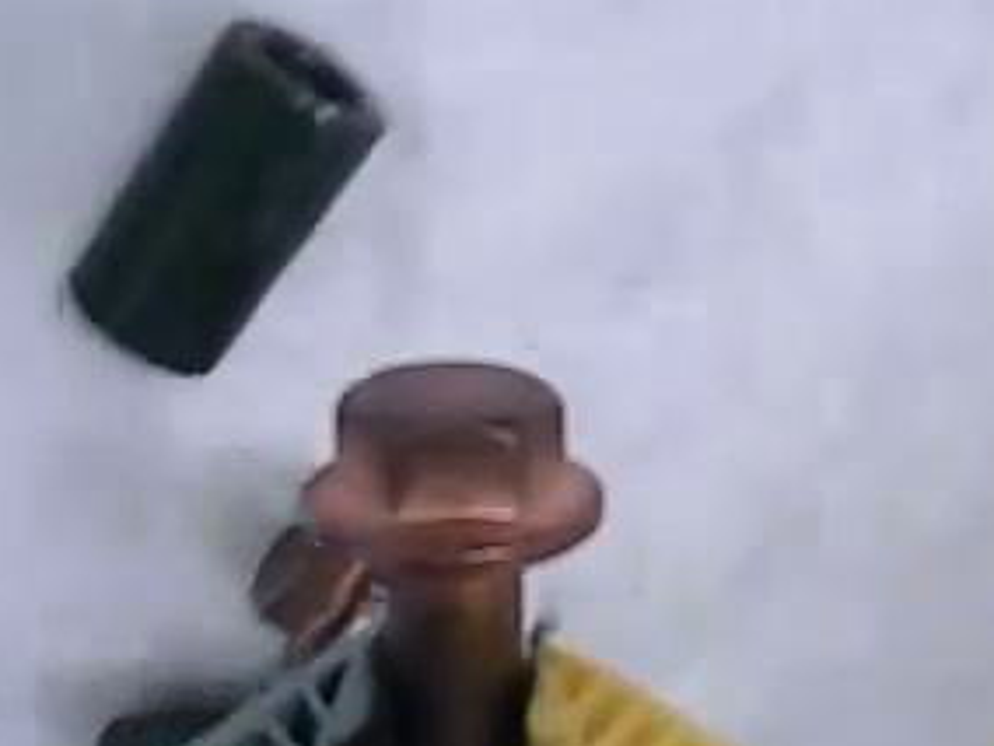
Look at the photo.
| width of the black sleeve @ <229, 190> | 1.8 cm. |
| the black sleeve @ <229, 190> actual length | 3.6 cm. |
